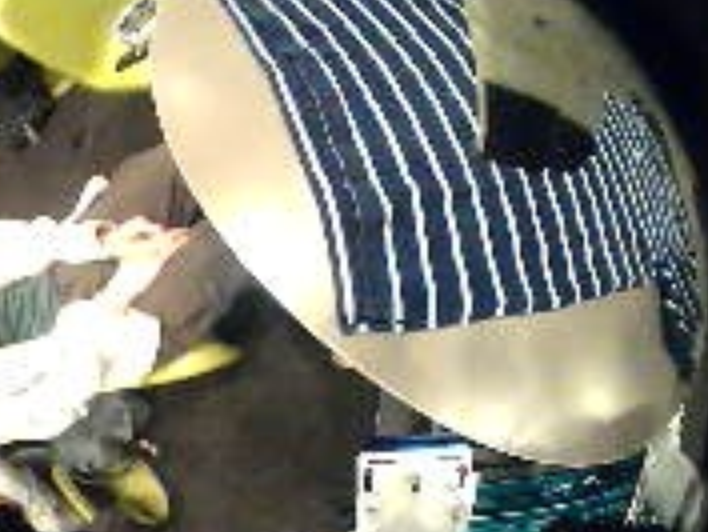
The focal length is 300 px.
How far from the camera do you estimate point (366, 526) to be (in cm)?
27.6

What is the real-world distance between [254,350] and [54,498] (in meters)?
0.958

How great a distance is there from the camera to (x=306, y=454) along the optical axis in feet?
3.234

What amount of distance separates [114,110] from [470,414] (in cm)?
175.9

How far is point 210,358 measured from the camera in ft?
1.977

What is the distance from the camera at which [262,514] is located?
94.7cm

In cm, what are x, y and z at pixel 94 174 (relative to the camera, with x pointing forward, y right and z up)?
(111.2, -115.4, 55.7)

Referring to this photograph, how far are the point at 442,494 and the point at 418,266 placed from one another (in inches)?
9.52

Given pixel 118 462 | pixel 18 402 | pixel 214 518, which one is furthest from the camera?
pixel 214 518

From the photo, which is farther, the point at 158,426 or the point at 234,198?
the point at 158,426

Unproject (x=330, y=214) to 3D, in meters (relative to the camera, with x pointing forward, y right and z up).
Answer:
(0.266, -0.018, 0.043)

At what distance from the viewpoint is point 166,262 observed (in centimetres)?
46.7

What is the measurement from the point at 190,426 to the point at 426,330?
117.5 centimetres

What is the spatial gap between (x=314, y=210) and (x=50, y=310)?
53.7 centimetres

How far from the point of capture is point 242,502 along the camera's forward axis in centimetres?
95.0

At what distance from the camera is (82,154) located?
3.692ft

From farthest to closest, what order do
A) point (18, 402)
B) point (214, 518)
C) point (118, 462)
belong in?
1. point (214, 518)
2. point (118, 462)
3. point (18, 402)

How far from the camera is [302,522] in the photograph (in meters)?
0.944

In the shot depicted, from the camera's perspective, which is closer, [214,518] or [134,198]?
[134,198]

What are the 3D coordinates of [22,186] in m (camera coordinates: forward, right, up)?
(1.132, -1.882, 0.721)

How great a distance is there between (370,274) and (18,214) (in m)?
2.187

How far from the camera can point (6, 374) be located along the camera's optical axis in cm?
25.5

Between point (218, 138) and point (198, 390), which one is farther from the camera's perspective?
point (198, 390)
